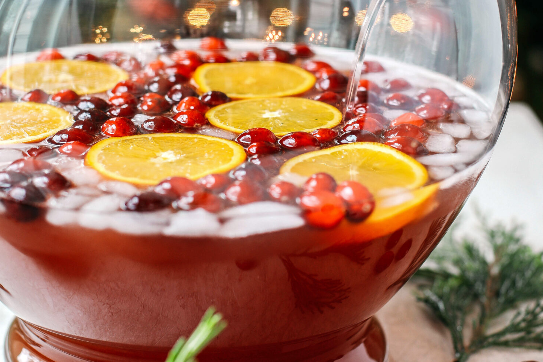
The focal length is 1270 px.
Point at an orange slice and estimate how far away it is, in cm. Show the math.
Pixel: (163, 156)
Opposite edges: (86, 160), (244, 154)
Span in pixels = √((244 − 86)² + (160 − 154)²) = 158 px
Real span ≈ 7.1 cm
Distance from the camera = focal length × real span ÷ span in pixels = 1270 × 7.1 ÷ 158 = 57.1 cm
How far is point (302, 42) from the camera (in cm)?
71.3
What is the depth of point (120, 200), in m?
0.529
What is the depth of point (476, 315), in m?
0.727
